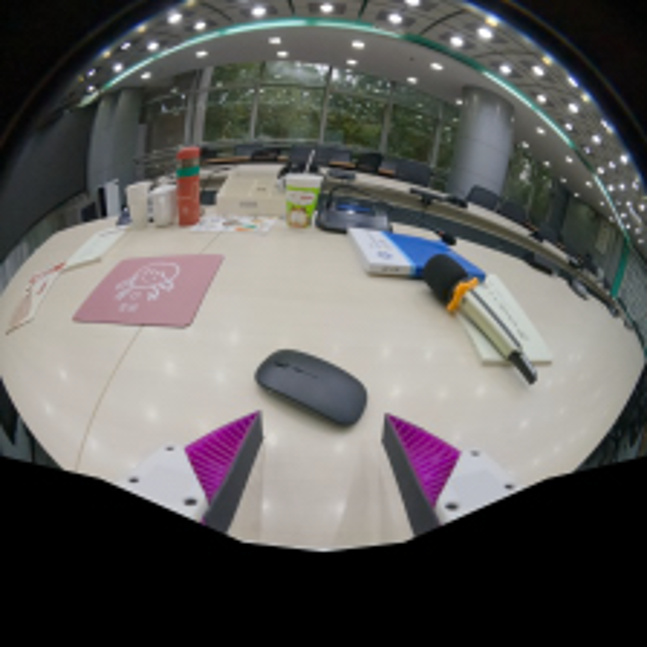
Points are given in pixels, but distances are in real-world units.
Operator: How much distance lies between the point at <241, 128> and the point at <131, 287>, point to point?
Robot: Best guess: 512.2 cm.
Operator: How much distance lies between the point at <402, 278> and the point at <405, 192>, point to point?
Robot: Best guess: 142.2 cm.
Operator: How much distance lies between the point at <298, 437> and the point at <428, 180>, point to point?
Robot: Best guess: 333.7 cm.
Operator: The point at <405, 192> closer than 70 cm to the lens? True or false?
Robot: False
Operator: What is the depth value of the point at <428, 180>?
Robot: Roughly 260.9 cm.
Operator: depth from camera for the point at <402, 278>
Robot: Approximately 46.5 cm.
